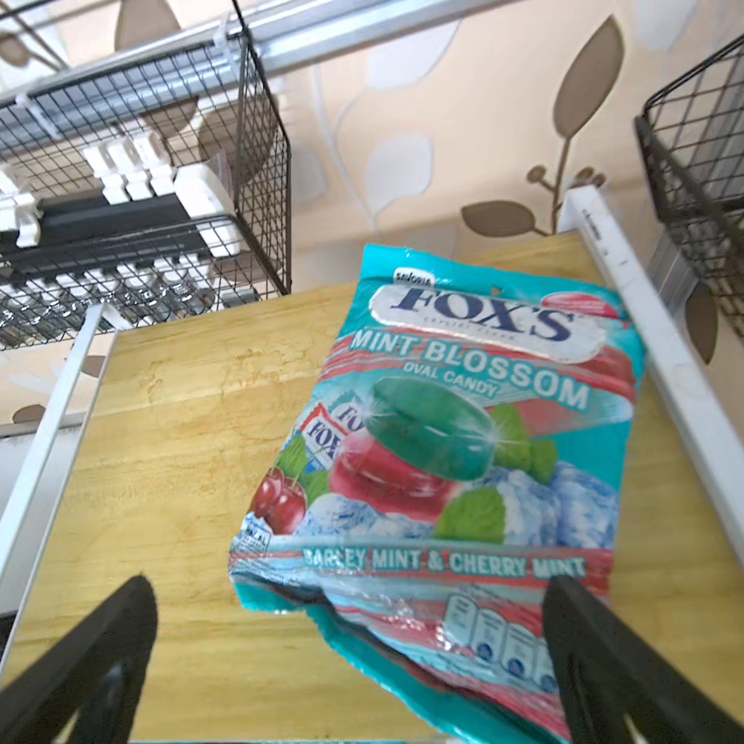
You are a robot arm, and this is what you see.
Question: If I wanted my jaws lined up with the packet, how far would I slide sideways in cm? Round it. Leave out the unit. Count right as positive.
Answer: 3

Question: Tell me the along-axis distance from the gripper's tips to the packet. Report lengths in cm. Round it. Leave out the unit.
Answer: 5

